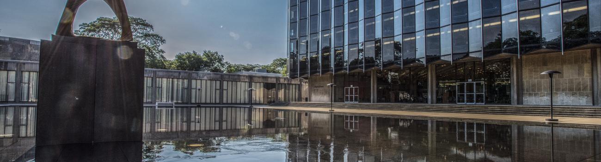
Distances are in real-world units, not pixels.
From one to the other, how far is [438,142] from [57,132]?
8780 millimetres

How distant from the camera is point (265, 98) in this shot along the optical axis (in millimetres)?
58375

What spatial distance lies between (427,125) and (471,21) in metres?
18.0

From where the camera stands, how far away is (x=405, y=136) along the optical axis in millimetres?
10156

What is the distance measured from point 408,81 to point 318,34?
1228 centimetres

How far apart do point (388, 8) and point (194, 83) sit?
30.4 meters

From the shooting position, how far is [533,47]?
2556 centimetres

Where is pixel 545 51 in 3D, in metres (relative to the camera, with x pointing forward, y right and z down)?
(25.56, 17.94, -2.15)

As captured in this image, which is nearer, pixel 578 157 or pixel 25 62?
pixel 578 157

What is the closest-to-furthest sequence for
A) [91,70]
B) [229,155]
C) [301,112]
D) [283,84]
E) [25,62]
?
1. [229,155]
2. [91,70]
3. [301,112]
4. [25,62]
5. [283,84]

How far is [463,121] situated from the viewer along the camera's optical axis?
17.9 metres

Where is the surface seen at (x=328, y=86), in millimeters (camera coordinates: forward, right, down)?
(43688, 3561, 724)

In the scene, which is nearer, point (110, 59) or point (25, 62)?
point (110, 59)

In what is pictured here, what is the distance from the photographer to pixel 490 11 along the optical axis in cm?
2781

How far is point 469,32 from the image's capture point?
29.0 metres

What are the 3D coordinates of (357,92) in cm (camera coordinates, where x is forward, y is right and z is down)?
(4162, 681, 141)

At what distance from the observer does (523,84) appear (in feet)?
92.5

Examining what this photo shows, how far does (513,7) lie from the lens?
26.6m

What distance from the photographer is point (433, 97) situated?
111 ft

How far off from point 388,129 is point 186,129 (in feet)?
23.1

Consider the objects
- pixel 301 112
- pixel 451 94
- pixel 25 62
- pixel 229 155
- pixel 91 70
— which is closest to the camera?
pixel 229 155

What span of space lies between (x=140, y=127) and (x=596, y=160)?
933 cm

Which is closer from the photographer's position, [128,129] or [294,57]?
[128,129]
